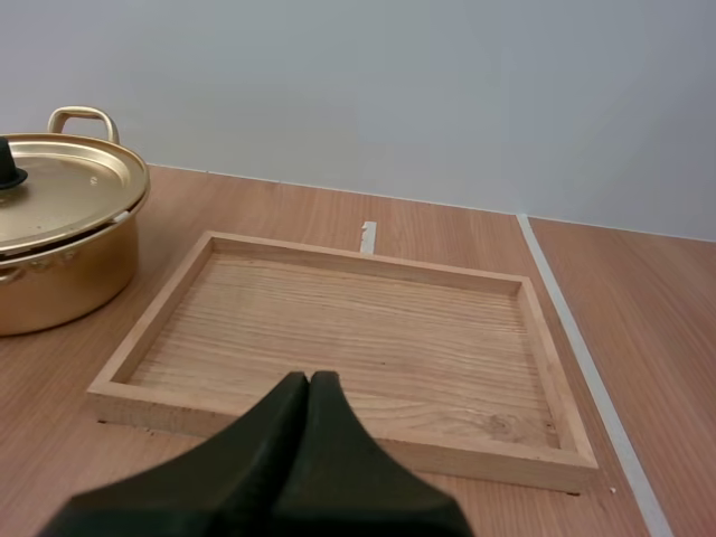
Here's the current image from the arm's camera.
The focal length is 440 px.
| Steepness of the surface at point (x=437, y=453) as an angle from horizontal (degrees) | 83 deg |
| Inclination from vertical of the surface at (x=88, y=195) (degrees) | 85 deg |
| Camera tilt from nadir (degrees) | 54 deg |
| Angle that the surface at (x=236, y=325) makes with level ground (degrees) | 0 deg |
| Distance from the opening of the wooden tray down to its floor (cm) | 1.5 centimeters |
